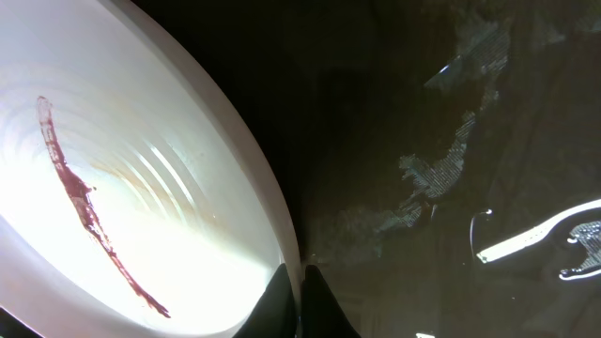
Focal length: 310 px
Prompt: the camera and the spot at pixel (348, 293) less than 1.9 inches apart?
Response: No.

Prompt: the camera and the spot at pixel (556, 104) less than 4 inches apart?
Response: Yes.

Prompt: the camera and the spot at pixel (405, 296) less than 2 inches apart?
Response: No.

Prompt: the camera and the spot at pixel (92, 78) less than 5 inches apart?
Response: Yes.

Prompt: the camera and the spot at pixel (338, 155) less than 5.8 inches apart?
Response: Yes.

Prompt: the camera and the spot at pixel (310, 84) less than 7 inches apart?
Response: Yes.

